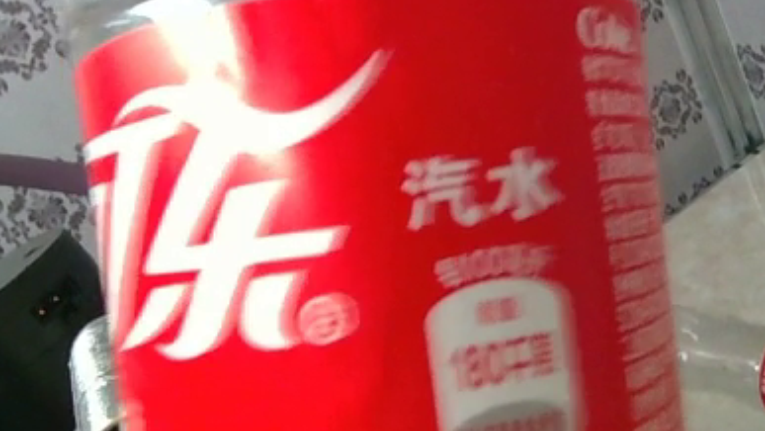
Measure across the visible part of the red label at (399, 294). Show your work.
Actual size ≈ 4.8 cm
Opposite edges: (112, 327), (662, 265)
Size in the image = √((662 - 112)² + (327 - 265)²) = 553 px
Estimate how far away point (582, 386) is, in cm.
6.1
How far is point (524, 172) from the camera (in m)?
0.060
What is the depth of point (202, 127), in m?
0.060
